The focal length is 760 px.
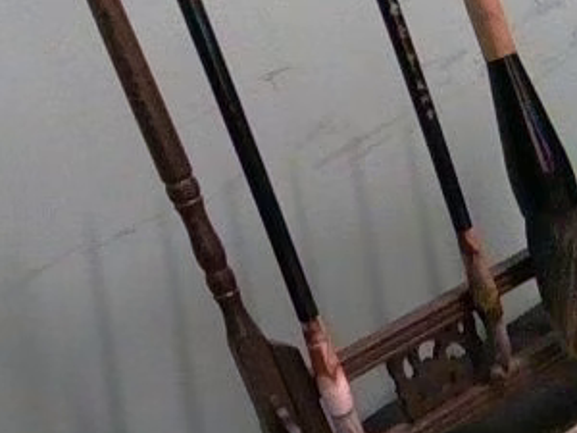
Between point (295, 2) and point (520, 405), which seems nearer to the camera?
point (520, 405)

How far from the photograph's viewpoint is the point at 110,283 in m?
0.379

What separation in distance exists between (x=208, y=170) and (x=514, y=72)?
0.587 feet

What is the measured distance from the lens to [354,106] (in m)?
0.429

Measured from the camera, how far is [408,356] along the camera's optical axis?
0.919ft

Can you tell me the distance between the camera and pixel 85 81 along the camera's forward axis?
0.362 metres

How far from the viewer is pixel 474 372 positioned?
11.45 inches

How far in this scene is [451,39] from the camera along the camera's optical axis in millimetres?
450

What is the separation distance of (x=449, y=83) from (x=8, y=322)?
0.277m

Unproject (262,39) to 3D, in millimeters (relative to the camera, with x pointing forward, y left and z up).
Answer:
(401, 15, 93)

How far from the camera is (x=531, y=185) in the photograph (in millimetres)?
262

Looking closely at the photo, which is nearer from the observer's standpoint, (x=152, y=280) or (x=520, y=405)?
(x=520, y=405)

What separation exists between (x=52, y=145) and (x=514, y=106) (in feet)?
0.693

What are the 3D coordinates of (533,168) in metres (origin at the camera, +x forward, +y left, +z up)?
(0.260, -0.078, 0.015)

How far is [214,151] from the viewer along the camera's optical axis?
396 mm

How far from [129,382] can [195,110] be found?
0.476ft

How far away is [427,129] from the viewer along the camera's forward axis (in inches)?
11.61

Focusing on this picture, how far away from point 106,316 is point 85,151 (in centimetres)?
8.5

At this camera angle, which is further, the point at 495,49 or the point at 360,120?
the point at 360,120

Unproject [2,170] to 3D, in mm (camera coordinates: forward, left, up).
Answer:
(349, 137, 22)

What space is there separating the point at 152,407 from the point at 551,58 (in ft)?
1.012
